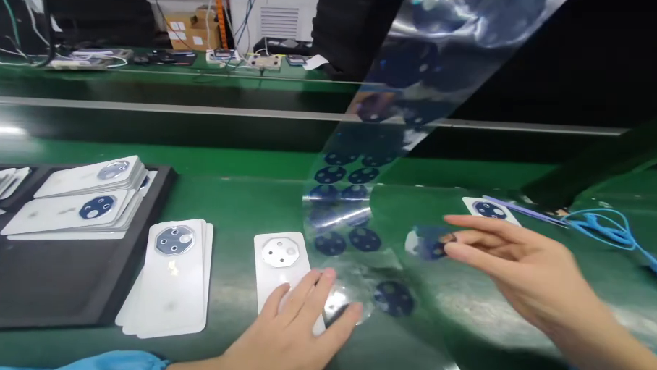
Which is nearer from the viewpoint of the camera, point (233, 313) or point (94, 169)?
point (233, 313)

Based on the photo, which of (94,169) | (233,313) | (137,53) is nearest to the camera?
(233,313)

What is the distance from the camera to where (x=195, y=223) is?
1.059 feet

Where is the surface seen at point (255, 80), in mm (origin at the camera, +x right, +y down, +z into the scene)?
(-276, -528, 806)

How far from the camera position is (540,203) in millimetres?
539

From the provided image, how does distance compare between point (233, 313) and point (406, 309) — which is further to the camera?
point (406, 309)

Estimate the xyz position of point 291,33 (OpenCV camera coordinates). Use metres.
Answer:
(-0.337, -1.858, 1.998)

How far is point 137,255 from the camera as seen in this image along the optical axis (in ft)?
0.894

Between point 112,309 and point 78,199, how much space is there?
0.222m

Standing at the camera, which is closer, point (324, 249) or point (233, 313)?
point (233, 313)

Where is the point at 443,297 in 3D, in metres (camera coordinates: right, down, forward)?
(0.145, 0.195, 0.360)

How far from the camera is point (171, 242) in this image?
29.8cm

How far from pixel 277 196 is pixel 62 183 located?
36.7cm

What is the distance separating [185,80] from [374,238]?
879mm

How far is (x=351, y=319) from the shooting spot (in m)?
0.281

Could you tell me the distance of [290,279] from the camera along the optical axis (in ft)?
1.047

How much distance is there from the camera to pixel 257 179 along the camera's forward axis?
432mm

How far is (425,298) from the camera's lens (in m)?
0.353

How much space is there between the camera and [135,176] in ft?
1.053

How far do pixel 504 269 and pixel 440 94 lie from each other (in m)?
0.222

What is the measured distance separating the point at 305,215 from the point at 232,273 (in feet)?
0.503

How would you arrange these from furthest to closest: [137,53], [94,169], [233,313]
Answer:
[137,53] > [94,169] > [233,313]

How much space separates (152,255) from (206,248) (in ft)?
0.238
